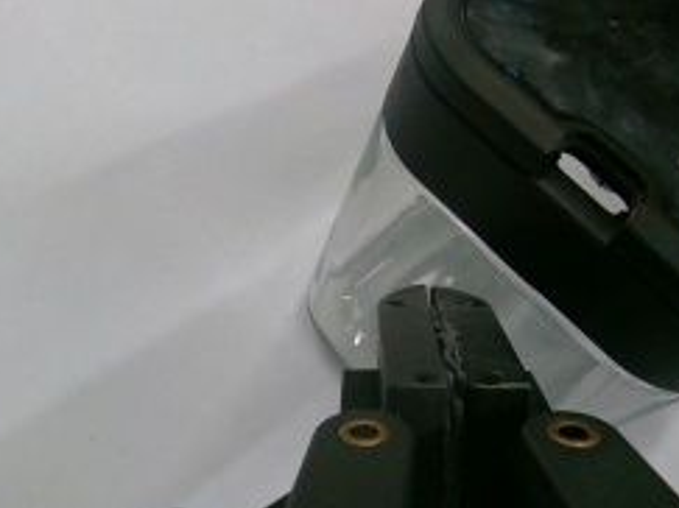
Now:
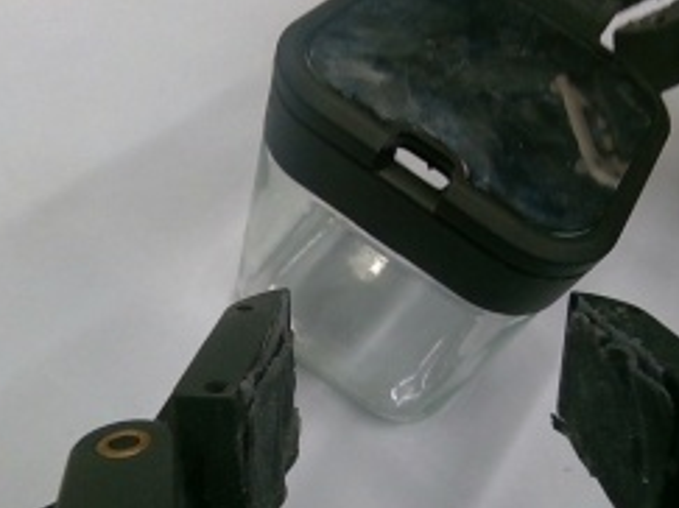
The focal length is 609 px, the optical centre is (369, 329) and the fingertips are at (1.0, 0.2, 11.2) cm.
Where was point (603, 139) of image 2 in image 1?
out of view
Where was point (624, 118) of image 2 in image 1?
out of view
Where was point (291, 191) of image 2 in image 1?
[404, 185]
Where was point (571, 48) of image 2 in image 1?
out of view
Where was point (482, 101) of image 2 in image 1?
[678, 107]
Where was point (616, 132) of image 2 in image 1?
out of view
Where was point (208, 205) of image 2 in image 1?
[286, 191]
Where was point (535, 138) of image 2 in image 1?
out of view
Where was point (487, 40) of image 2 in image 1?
out of view
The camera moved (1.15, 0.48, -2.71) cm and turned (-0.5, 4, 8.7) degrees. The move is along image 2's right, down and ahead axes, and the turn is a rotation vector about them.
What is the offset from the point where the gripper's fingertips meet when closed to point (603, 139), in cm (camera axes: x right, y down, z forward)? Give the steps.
Same point in image 1: out of view, so can't triangulate
Depth ≈ 12.2 cm
Right of the camera = (x − centre x) × depth / focal length = (603 − 369) × 12.2 / 609 = 4.7 cm
Down from the camera = (y − centre y) × depth / focal length = (139 − 329) × 12.2 / 609 = -3.8 cm
Offset = (right, down, depth) − fingertips = (4.7, -3.8, 12.2) − (1.0, 0.2, 11.2) = (3.7, -4.0, 1.0) cm
If I closed now, would that point be between the fingertips? no
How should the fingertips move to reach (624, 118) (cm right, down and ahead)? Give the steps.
Same point in image 1: out of view, so can't triangulate
Depth ≈ 12.7 cm
Right of the camera = (x − centre x) × depth / focal length = (624 − 369) × 12.7 / 609 = 5.3 cm
Down from the camera = (y − centre y) × depth / focal length = (118 − 329) × 12.7 / 609 = -4.4 cm
Offset = (right, down, depth) − fingertips = (5.3, -4.4, 12.7) − (1.0, 0.2, 11.2) = (4.3, -4.6, 1.5) cm
If I closed now, would that point be between the fingertips? no
